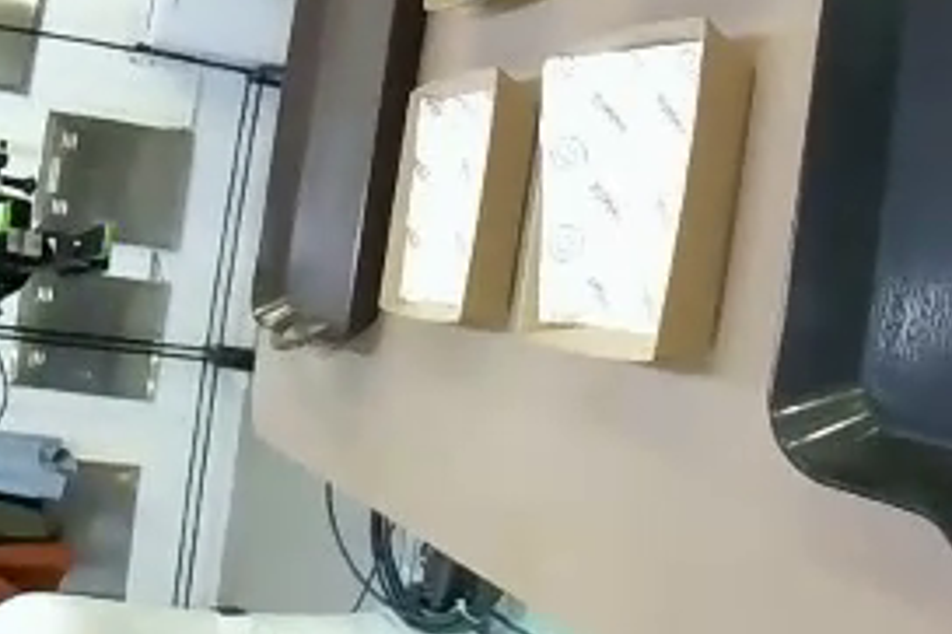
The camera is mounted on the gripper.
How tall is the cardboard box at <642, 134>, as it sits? 1.0 inches
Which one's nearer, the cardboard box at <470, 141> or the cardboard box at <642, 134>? The cardboard box at <642, 134>
